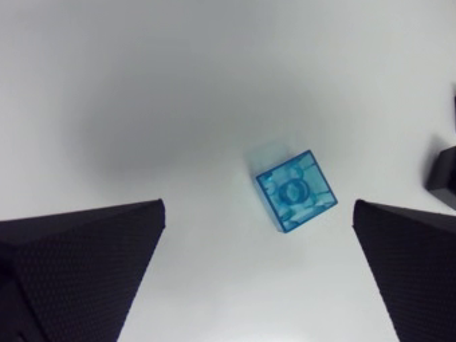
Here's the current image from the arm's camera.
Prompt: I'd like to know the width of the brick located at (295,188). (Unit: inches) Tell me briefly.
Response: In reality, the brick located at (295,188) is 1.3 inches wide.

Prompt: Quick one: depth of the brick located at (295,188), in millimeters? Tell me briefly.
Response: The brick located at (295,188) appears at a camera distance of 149 millimeters.

